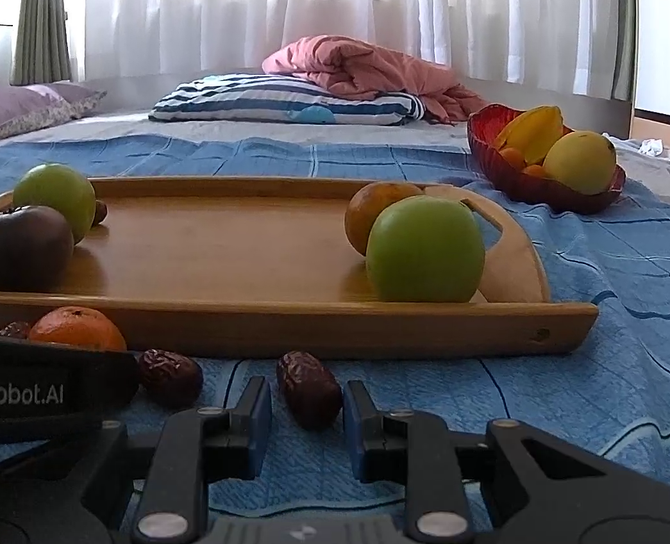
Is the mandarin at (78, 330) nearer the camera than the red bowl at (538, 188), or is it the reverse? Answer in a sentence. -> Of the mandarin at (78, 330) and the red bowl at (538, 188), the one in front from the camera's view is the mandarin.
Is the wooden tray at (221, 243) or the surface at (309, 27) the nearer one? Answer in a sentence. -> In the comparison between the wooden tray at (221, 243) and the surface at (309, 27), the closer to the camera is the wooden tray at (221, 243).
What's the distance to the pink blanket at (362, 70) from the camera position? Answer in a sentence. -> The camera is separated from the pink blanket at (362, 70) by 1146mm.
Is it more than 500mm from the camera to the surface at (86, 238)? Answer yes or no. -> no
Can you estimate how far the wooden tray at (221, 243) is from the mandarin at (78, 330)? Answer in a sentence. -> The mandarin at (78, 330) and the wooden tray at (221, 243) are 162mm apart.
What is the distance between the camera and the surface at (166, 166)? Tell me briefly. -> The camera is separated from the surface at (166, 166) by 546mm.
